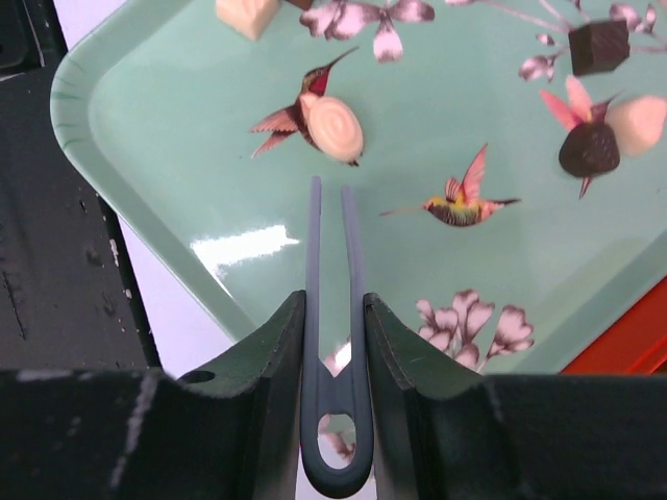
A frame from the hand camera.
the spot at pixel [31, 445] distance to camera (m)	0.031
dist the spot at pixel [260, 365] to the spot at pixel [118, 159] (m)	0.194
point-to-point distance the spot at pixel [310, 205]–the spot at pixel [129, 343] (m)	0.129
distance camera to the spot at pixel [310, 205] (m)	0.226
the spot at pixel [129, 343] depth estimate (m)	0.230
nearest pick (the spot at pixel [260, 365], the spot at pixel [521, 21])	spot at pixel [260, 365]
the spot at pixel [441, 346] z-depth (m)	0.242
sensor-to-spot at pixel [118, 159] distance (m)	0.225
